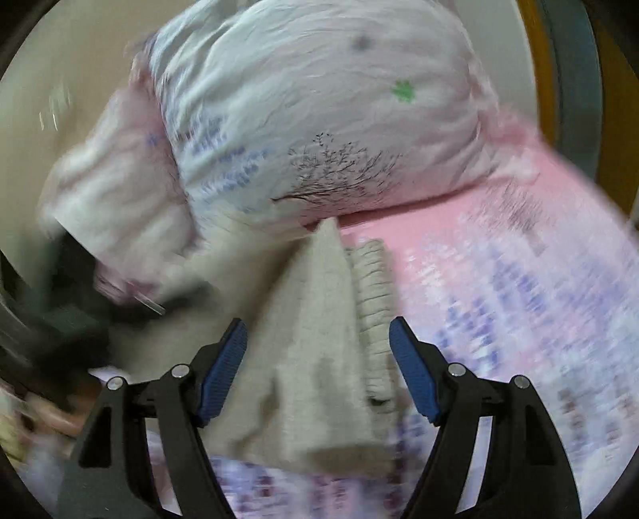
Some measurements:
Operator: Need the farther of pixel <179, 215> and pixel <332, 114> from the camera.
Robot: Pixel <179, 215>
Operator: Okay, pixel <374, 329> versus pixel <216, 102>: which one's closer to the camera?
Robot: Pixel <374, 329>
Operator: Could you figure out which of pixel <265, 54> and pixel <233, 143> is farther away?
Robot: Pixel <233, 143>
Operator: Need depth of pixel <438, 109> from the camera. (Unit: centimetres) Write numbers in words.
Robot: Nineteen centimetres
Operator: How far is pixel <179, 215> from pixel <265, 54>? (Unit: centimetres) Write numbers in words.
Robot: Twenty-five centimetres
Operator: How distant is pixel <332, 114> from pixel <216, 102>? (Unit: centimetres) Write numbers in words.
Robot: Thirteen centimetres
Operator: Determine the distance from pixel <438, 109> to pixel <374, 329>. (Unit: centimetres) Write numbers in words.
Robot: Twenty-two centimetres
